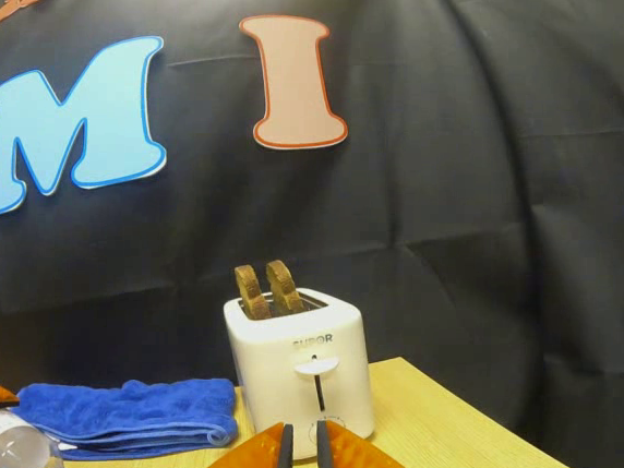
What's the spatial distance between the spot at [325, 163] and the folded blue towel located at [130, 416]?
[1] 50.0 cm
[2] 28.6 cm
1
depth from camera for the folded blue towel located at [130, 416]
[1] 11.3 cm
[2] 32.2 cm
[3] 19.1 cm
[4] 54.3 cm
2
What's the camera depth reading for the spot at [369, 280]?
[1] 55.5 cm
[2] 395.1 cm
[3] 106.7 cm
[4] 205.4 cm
1
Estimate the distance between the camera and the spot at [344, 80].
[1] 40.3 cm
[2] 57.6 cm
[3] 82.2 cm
2
